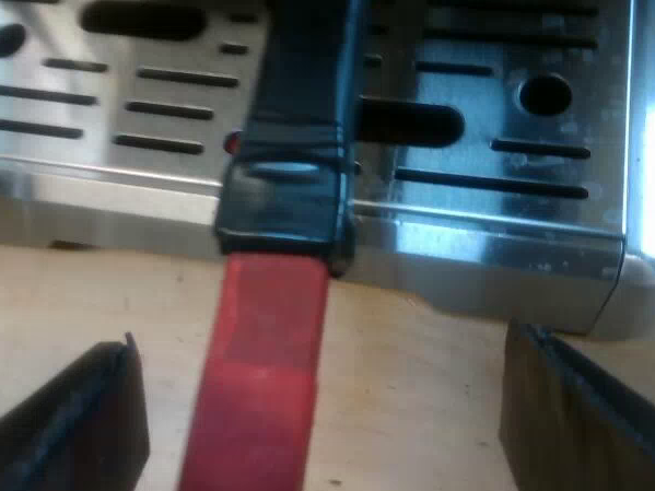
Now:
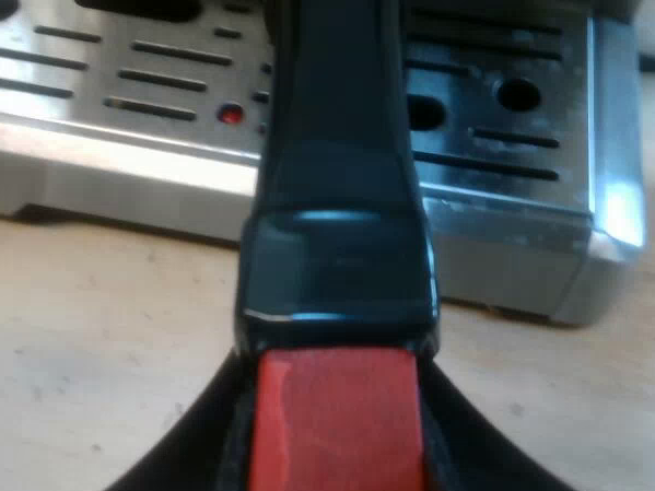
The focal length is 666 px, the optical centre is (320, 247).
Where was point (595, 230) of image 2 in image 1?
[628, 253]
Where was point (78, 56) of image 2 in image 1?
[85, 89]
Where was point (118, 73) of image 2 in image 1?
[126, 106]
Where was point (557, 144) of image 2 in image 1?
[587, 154]
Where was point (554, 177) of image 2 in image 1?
[583, 195]
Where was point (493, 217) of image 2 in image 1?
[514, 244]
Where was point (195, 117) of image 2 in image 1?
[203, 150]
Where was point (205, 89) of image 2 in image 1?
[211, 116]
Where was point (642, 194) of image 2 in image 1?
out of view
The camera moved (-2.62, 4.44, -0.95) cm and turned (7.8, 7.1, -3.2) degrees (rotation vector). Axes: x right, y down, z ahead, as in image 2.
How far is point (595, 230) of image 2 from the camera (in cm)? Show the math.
Match in image 1: (628, 253)
Lens distortion: small
Without the rotation = (628, 253) rotated by (-7.8, -7.1, 3.2) degrees = (532, 356)
Parallax in y = 356 − 230 = 126 px
Pixels from centre = 356 − 247 = 109 px
Depth = (focal length × move down − pixels from centre × move ahead) ÷ parallax = (666 × 4.44 − 109 × (-0.95)) ÷ 126 = (2957.04 − (-103.55)) ÷ 126 = 3060.59 ÷ 126 = 24.3 cm
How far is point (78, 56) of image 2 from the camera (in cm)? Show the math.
Match in image 1: (85, 89)
Lens distortion: small
Without the rotation = (85, 89) rotated by (-7.8, -7.1, 3.2) degrees = (2, 161)
Parallax in y = 161 − 56 = 105 px
Pixels from centre = 161 − 247 = -86 px
Depth = (focal length × move down − pixels from centre × move ahead) ÷ parallax = (666 × 4.44 − (-86) × (-0.95)) ÷ 105 = (2957.04 − 81.7) ÷ 105 = 2875.34 ÷ 105 = 27.4 cm
